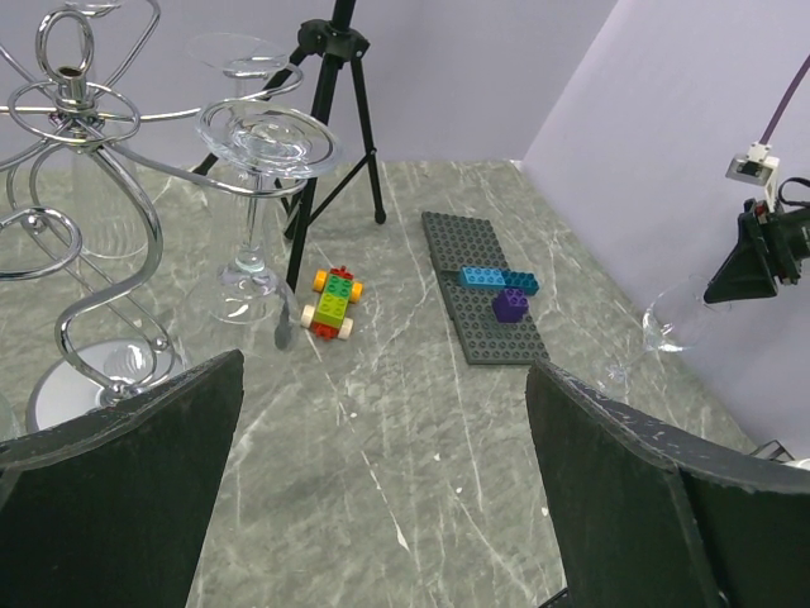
Question: how far ahead of the gripper tips is the small toy brick car along its axis
(a) 0.510 m
(b) 0.083 m
(c) 0.152 m
(d) 0.278 m
Answer: (d)

Question: I need to center on the small toy brick car. Shift left or right?
(a) right
(b) left
Answer: (b)

